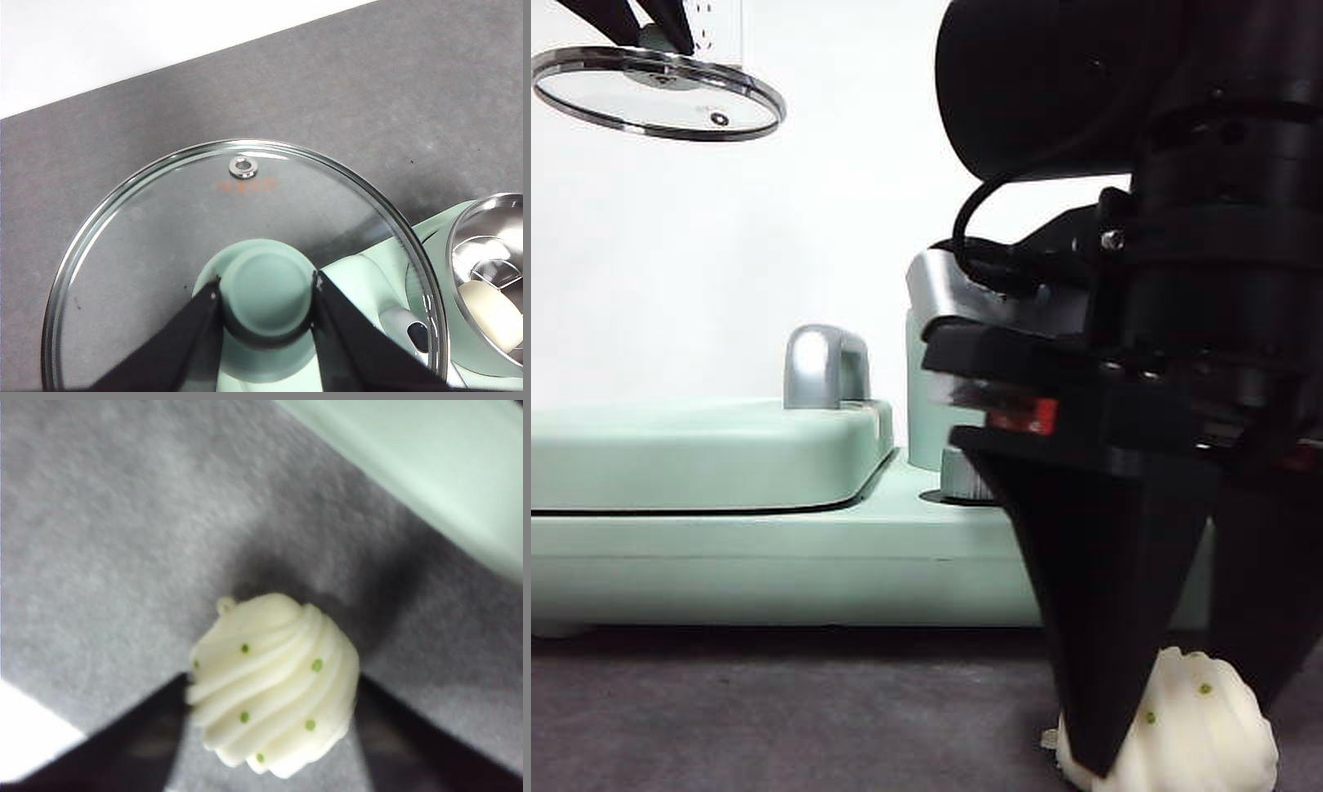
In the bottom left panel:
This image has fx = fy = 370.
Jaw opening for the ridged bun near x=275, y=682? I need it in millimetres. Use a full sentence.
A grasp on the ridged bun near x=275, y=682 requires a jaw opening of about 48 millimetres.
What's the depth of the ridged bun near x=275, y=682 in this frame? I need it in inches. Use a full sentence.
From where the picture was taken, the ridged bun near x=275, y=682 is about 3.9 inches away.
